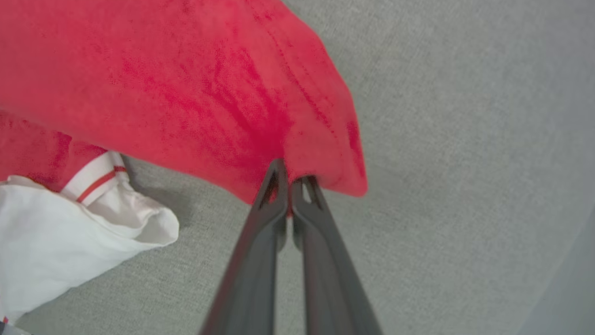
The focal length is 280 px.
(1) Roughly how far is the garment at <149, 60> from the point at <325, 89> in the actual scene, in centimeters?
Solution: 10.5
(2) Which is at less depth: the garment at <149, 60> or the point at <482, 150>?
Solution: garment at <149, 60>
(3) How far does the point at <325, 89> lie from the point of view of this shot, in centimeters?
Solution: 16.6
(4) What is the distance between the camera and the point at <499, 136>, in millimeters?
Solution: 214
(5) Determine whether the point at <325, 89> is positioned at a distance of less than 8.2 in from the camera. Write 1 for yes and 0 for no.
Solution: 1
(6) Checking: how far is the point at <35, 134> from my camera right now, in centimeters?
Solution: 15.5
